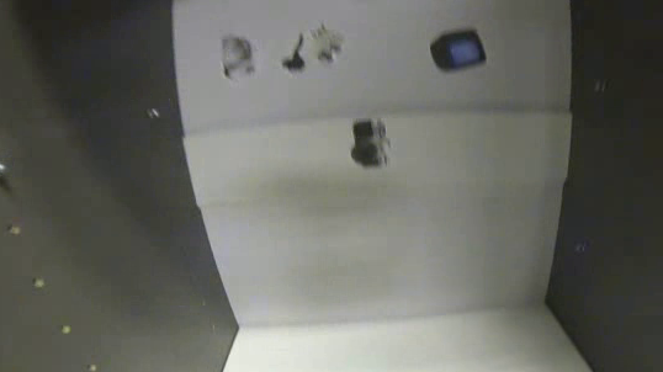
estimated 3D distance, the cabinet at pixel [382, 251] to the white floor panel at pixel [308, 362] (mm) = 138
estimated 3D distance, the spot at pixel [383, 366] to the back panel at pixel [371, 31] (mm) = 327
estimated 3D distance, the spot at pixel [609, 107] to the spot at pixel [483, 89] (mm) = 107
estimated 3D distance, the spot at pixel [456, 91] to the spot at pixel [200, 64] (mm) = 221
estimated 3D distance, the spot at pixel [149, 17] to the spot at pixel [338, 196] (mm) = 246
more distant: the back panel at pixel [371, 31] or the cabinet at pixel [382, 251] = cabinet
the white floor panel at pixel [308, 362] z-depth (mm) = 337
camera-to-spot at pixel [609, 107] distance (mm) = 252
